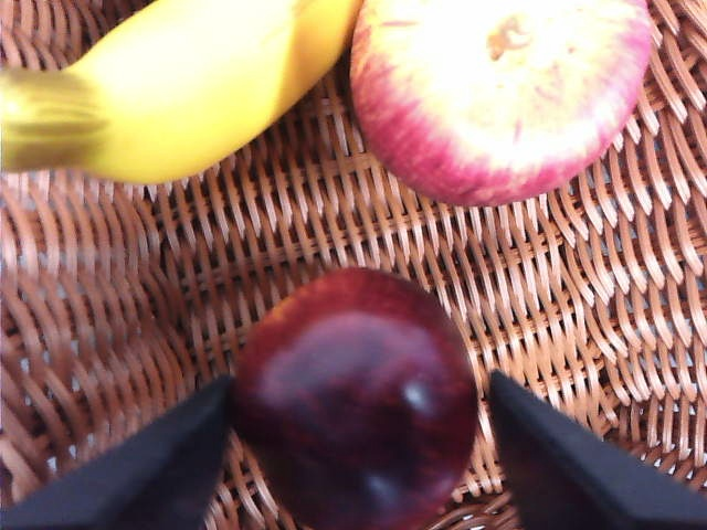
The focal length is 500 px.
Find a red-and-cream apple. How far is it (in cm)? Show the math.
Position in the image: (503, 93)
Edges: (354, 103), (636, 103)
Apparent size = 636 - 354 = 282 px
Real size ≈ 6.3 cm
Depth = focal length × real size / apparent size = 500 × 6.3 / 282 = 11.2 cm
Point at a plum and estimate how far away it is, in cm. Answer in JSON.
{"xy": [356, 403], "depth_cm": 10.0}
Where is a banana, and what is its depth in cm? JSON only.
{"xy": [178, 89], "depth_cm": 10.8}
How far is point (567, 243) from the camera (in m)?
0.17
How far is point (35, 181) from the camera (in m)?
0.12
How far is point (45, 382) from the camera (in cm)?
10.8
